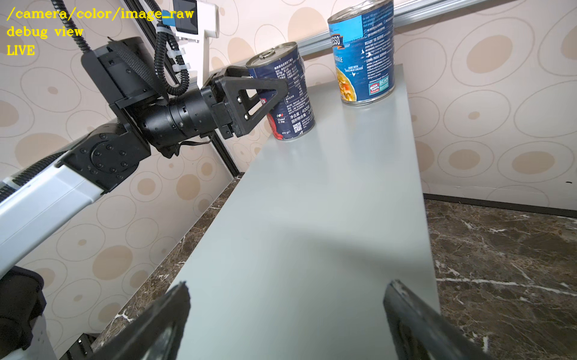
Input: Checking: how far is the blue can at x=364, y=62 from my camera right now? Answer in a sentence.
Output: The blue can at x=364, y=62 sits 27.2 centimeters from the camera.
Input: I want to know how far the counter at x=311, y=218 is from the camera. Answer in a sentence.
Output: The distance between the lens and the counter at x=311, y=218 is 18.8 centimeters.
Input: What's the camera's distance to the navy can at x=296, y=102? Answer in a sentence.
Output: From the lens, the navy can at x=296, y=102 is about 28.2 centimeters away.
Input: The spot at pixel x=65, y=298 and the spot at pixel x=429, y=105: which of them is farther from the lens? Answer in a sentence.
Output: Of the spot at pixel x=65, y=298 and the spot at pixel x=429, y=105, the one farther from the camera is the spot at pixel x=65, y=298.
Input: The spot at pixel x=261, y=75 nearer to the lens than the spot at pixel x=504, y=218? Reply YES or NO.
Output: YES
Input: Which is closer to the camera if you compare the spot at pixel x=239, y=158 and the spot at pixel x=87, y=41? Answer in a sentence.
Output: Looking at the spot at pixel x=239, y=158 and the spot at pixel x=87, y=41, what sits nearer the lens is the spot at pixel x=87, y=41.
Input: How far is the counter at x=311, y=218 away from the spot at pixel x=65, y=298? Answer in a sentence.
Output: distance from the counter at x=311, y=218 to the spot at pixel x=65, y=298 is roughly 82.9 centimeters
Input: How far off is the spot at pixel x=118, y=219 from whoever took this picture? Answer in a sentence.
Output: From where the picture was taken, the spot at pixel x=118, y=219 is about 66.9 centimeters away.
